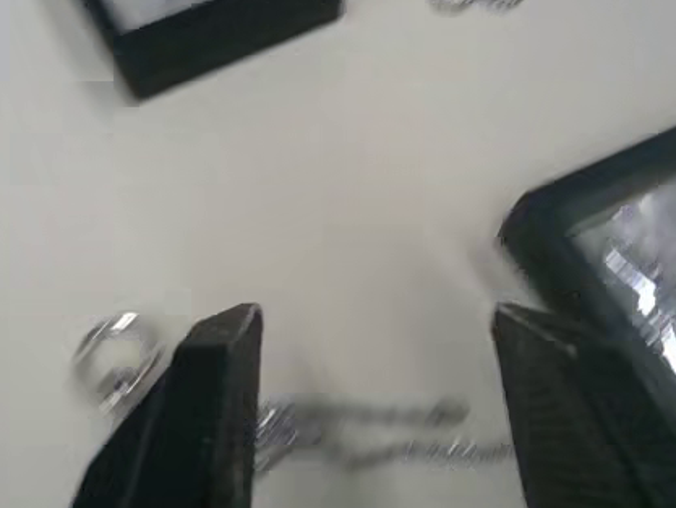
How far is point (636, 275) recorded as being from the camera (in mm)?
148

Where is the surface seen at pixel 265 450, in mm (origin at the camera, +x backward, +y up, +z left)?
(-133, -41, 15)

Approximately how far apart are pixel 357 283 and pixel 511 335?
0.06m

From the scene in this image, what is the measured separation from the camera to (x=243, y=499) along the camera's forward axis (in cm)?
7.8

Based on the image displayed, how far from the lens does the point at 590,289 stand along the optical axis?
0.13 metres

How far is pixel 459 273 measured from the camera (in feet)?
0.50

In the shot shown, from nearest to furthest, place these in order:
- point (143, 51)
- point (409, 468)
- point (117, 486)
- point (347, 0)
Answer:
1. point (117, 486)
2. point (409, 468)
3. point (143, 51)
4. point (347, 0)

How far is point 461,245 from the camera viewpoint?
0.514 ft

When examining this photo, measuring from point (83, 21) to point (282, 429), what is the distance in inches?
5.47

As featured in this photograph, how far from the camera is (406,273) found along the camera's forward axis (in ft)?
0.50

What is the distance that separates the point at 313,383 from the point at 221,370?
0.227ft

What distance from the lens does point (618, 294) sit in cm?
14.4

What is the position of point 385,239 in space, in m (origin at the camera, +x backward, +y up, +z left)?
(-0.157, 0.004, -0.011)

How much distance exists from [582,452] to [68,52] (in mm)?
178

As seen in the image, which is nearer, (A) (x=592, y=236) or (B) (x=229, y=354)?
(B) (x=229, y=354)

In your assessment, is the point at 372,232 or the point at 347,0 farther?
the point at 347,0

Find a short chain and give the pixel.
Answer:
(278, 430)

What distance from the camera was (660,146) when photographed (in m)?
0.15
